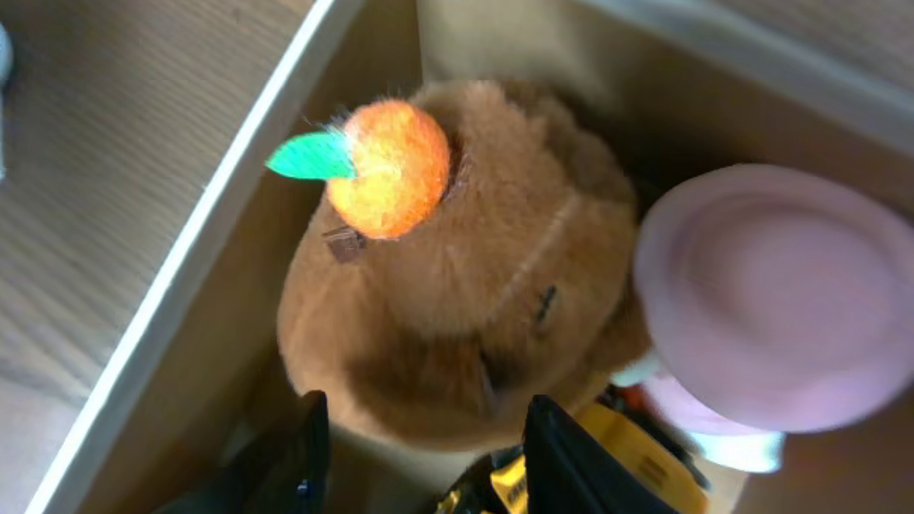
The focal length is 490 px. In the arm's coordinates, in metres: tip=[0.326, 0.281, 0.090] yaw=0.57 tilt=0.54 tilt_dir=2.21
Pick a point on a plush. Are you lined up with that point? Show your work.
Plush: pixel (471, 313)
Where the gripper would land: (428, 412)
Offset right in the picture ≈ 0.010 m
Offset up in the picture ≈ 0.022 m
Picture right, in the arm's axes = (cos(yaw), sin(yaw)) = (cos(0.57), sin(0.57)) = (0.842, 0.540)
Picture up, in the arm's axes = (-sin(yaw), cos(yaw)) = (-0.540, 0.842)
Move = offset right × picture right + offset up × picture up = 0.010 × (0.842, 0.540) + 0.022 × (-0.540, 0.842) = (-0.003, 0.024) m
Target = tip + move = (0.326, 0.281) + (-0.003, 0.024) = (0.323, 0.305) m
Distance to move = √((-0.003)² + 0.024²) = 0.024 m
Lined up (within 0.02 m)? 0.024 ≥ 0.02, so no
